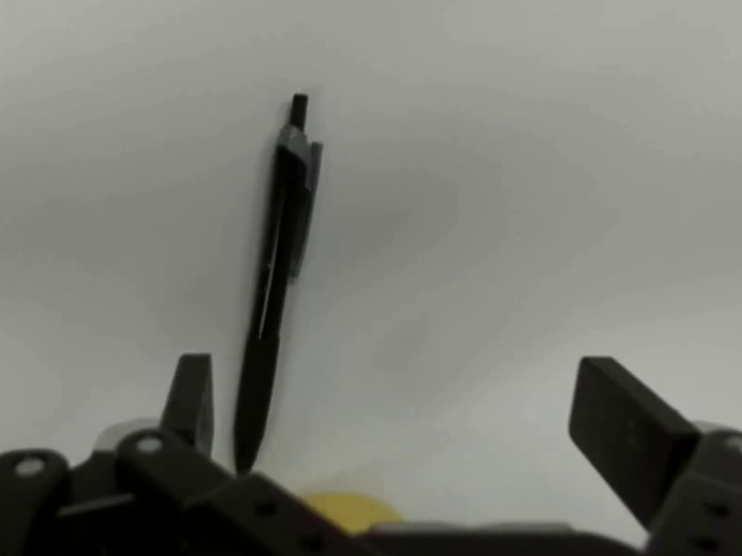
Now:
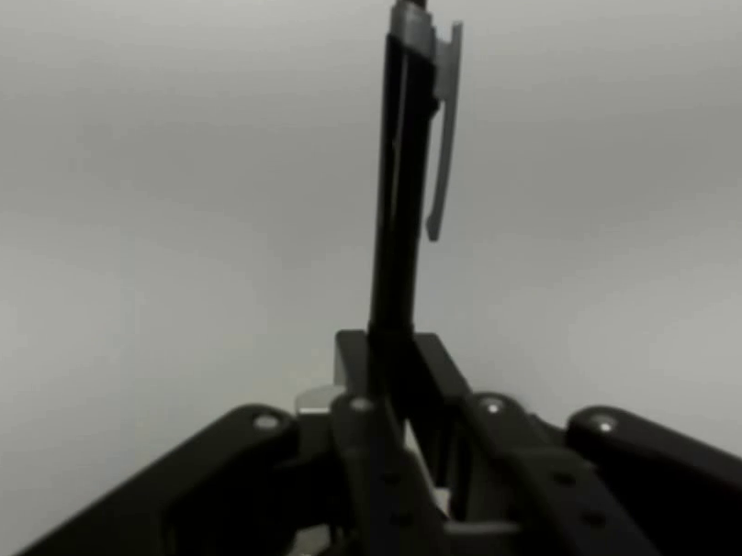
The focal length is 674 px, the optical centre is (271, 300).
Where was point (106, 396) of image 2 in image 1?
hidden
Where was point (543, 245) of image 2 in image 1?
[608, 293]
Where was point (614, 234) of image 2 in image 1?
[689, 280]
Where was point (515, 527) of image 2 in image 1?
on the gripper
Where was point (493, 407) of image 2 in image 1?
on the gripper
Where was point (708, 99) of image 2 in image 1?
out of view
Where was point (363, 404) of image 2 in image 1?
on the gripper
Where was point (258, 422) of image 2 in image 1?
on the gripper
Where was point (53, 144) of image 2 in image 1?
out of view
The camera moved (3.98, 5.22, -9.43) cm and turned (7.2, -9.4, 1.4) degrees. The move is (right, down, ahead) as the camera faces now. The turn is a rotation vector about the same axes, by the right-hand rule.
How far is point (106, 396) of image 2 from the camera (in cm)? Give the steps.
Same point in image 1: hidden, so can't triangulate
Depth by eye ~ 33.4 cm
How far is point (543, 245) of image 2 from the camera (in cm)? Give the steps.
Same point in image 1: (608, 293)
Lens distortion: small
Corrected for the turn = (608, 293) rotated by (-7.2, 9.4, -1.4) degrees = (764, 371)
Parallax in x = 764 - 543 = 221 px
Pixels from centre = 764 - 271 = 493 px
Depth = (focal length * move right - pixels from centre * move ahead) / parallax = (674 * 3.98 - 493 * (-9.43)) / 221 = (2682.52 - (-4648.99)) / 221 = 7331.51 / 221 = 33.2 cm
